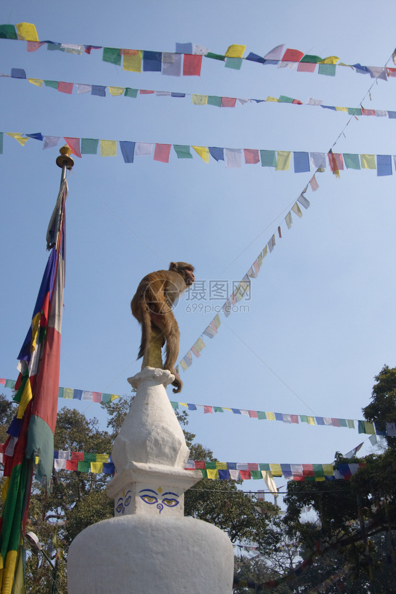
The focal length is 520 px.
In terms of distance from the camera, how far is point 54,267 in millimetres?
5652

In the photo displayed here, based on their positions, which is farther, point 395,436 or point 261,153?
point 395,436

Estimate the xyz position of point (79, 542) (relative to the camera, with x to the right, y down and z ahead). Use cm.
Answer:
(-84, 175, 367)

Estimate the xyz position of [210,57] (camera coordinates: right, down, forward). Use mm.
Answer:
(145, -2714, 5828)

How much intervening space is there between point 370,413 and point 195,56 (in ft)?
30.2

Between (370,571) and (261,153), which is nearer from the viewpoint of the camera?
(261,153)

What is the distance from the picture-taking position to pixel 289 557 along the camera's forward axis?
22688 millimetres

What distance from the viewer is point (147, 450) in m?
4.04

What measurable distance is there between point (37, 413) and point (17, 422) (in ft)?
0.75

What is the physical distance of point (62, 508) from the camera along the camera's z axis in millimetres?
15477

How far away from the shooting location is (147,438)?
4.07m

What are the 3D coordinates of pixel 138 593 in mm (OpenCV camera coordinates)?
(-383, 1923, 3336)

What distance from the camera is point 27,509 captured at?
184 inches

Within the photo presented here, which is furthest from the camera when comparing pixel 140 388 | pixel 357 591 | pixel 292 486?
pixel 357 591

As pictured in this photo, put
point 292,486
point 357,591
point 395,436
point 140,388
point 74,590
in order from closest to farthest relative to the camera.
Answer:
point 74,590 → point 140,388 → point 395,436 → point 292,486 → point 357,591

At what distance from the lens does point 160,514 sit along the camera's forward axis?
3.88 metres

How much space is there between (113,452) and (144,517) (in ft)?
2.48

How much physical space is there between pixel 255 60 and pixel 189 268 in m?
2.54

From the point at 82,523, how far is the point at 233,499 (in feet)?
13.0

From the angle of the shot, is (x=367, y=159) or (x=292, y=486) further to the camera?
(x=292, y=486)

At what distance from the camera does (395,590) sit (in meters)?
16.3

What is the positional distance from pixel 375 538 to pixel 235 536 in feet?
37.2

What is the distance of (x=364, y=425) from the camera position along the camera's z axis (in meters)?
11.2
